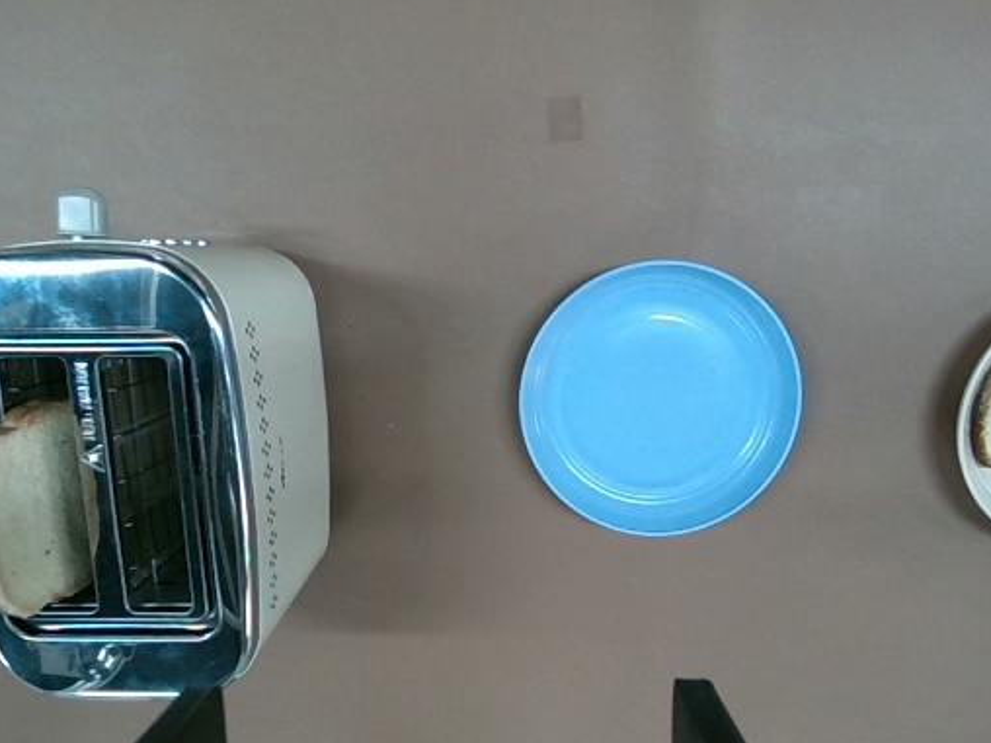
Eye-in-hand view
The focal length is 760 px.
(1) If the photo were mistakenly rotated 180 degrees and then flipped left-to-right, which side of centre would the toaster be on, left or right?
Solution: Left.
(2) If this image were split down the middle into two tiles, which tile would hold the toaster, right or left?
Solution: Left.
